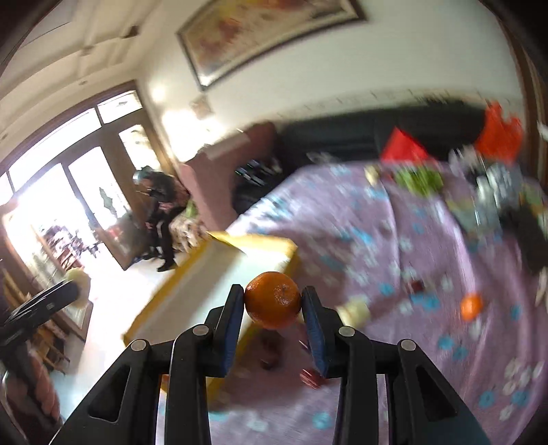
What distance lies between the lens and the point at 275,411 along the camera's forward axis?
0.179 meters

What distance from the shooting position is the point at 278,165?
1.619 metres

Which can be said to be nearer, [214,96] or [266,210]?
[266,210]

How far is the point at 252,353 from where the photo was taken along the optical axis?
0.256 m

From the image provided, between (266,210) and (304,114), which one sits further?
(304,114)

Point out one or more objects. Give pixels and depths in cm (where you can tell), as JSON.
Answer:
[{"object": "purple flowered cloth", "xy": [376, 240], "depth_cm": 34.3}, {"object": "loose tangerine", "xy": [471, 306]}, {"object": "box", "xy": [212, 284], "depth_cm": 39.3}]

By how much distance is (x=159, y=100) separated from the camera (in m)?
2.328

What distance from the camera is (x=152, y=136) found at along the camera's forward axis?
2641 millimetres

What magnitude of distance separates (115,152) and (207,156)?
2.125 metres

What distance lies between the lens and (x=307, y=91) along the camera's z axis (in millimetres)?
1420

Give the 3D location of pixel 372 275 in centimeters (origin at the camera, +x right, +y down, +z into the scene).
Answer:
(15.4, 6.0, 29.0)

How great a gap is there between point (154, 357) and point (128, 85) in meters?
3.830

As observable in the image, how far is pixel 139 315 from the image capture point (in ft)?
1.083

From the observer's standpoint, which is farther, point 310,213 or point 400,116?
point 400,116

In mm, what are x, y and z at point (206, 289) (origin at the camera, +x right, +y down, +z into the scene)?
(-125, 103, 387)

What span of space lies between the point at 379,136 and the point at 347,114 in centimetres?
30.5

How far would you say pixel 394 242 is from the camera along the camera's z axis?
32.0cm

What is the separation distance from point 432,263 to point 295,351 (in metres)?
0.243
